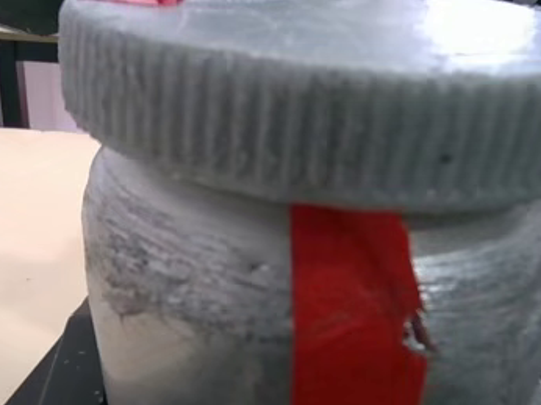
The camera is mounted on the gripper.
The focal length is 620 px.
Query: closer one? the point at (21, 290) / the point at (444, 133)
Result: The point at (444, 133).
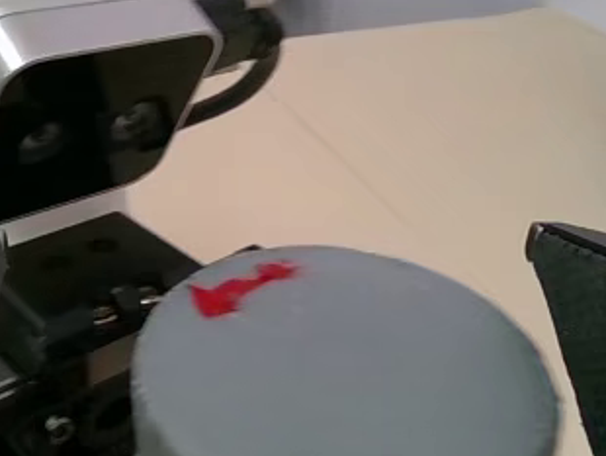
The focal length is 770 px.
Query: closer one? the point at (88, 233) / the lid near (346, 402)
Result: The lid near (346, 402).
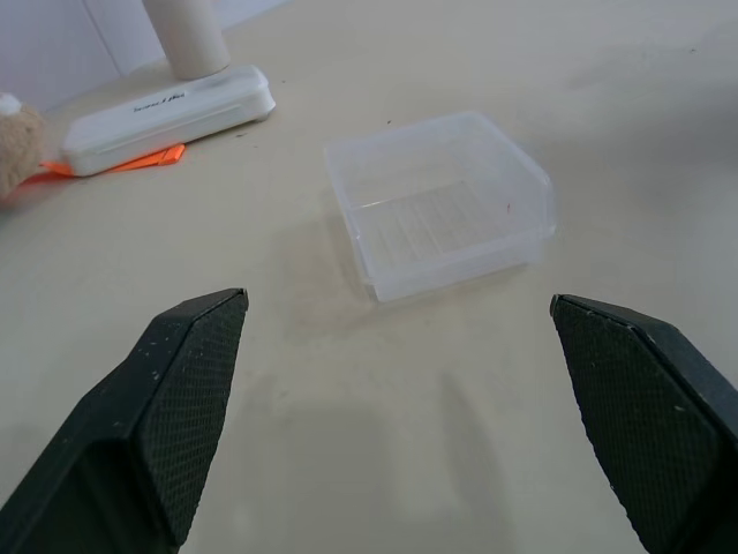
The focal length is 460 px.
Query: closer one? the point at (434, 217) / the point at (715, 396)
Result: The point at (715, 396).
